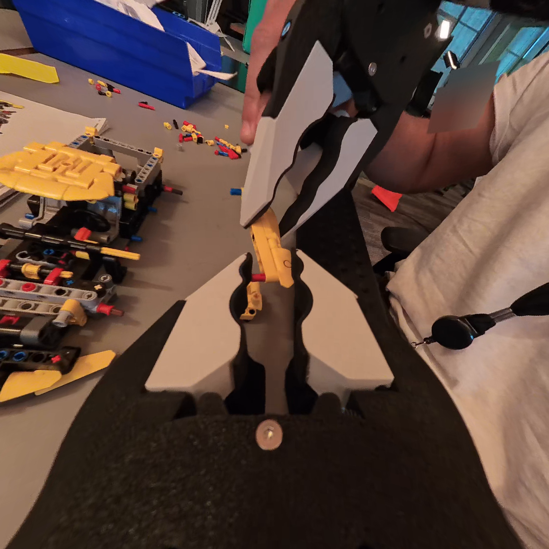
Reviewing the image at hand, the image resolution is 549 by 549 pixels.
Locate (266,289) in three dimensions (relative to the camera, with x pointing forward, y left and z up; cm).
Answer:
(23.4, 0.8, -1.6)

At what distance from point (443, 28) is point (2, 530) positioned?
16.944 ft

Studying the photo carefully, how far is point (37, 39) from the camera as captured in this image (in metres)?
0.40

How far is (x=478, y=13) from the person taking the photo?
416.9cm

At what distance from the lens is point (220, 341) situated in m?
0.08

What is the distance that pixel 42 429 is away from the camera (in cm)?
12.4

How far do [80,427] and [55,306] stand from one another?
133 millimetres

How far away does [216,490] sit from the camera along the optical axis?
42mm

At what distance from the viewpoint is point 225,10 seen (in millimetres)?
2611

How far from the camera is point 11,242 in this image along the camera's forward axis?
6.72 inches

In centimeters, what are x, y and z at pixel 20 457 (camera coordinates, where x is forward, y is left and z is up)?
(11.6, 12.8, -9.2)

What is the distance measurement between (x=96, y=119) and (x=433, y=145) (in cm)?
46.7

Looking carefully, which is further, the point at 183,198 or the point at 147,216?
the point at 183,198

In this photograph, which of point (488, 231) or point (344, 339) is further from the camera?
point (488, 231)

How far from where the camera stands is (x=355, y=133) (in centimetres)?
14.9

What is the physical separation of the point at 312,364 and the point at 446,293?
0.875 ft

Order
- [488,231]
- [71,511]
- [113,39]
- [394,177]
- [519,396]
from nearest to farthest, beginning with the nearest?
[71,511], [519,396], [488,231], [394,177], [113,39]

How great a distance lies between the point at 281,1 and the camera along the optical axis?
14.1cm

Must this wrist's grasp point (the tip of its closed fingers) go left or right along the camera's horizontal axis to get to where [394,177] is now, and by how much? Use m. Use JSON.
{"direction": "right", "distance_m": 0.179}

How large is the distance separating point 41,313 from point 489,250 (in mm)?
376

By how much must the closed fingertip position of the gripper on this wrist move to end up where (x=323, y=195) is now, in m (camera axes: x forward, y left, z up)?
(0.009, -0.035, 0.041)

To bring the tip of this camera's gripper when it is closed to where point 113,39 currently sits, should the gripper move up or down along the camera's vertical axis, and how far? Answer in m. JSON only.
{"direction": "up", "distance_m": 0.376}

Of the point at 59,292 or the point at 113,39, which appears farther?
the point at 113,39

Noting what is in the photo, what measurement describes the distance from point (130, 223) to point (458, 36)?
7149mm

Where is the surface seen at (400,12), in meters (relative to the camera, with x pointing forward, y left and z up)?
(0.120, -0.066, 0.137)

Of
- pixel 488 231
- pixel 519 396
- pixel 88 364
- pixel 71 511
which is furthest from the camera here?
pixel 488 231

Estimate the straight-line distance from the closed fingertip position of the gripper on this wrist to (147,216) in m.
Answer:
0.17
